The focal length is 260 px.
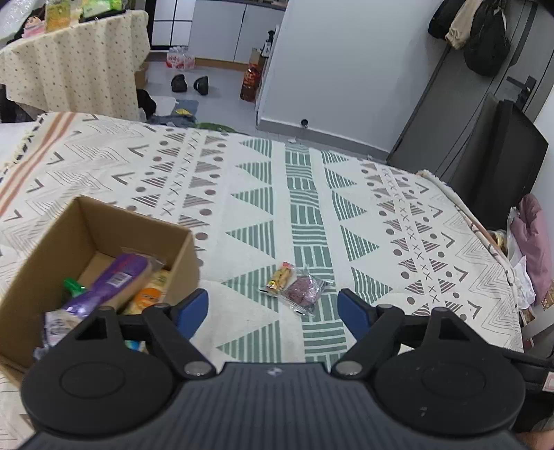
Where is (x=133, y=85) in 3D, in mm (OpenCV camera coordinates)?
(-459, -476, 652)

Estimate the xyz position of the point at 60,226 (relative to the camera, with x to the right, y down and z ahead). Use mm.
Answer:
(-223, -5, 202)

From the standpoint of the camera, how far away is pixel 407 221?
1.568ft

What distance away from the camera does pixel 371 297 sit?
34.6cm

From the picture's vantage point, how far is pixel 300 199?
17.60 inches

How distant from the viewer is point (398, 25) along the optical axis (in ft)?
3.090

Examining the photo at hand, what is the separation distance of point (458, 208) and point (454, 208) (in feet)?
0.172

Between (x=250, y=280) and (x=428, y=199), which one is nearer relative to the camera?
(x=250, y=280)

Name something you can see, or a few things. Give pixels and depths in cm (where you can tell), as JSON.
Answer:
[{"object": "cloth-covered table", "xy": [76, 62]}, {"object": "long purple packet", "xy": [114, 280], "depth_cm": 20.3}, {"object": "yellow-orange snack packet", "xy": [281, 278], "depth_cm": 31.8}, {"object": "cardboard box", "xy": [86, 228], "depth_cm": 25.0}, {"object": "purple snack packet", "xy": [304, 290], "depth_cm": 31.7}, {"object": "dark cabinet", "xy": [491, 162]}]

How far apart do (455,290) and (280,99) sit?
1386 mm

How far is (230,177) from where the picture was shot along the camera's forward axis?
1.455ft

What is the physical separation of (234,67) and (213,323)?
2.552 metres

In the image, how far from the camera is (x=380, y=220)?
1.501ft

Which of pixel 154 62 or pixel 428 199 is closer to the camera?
pixel 428 199

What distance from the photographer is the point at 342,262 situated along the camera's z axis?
373 mm

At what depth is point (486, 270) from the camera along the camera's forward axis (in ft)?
1.332

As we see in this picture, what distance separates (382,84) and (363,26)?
1.251 ft

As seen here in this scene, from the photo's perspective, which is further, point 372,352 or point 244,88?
point 244,88
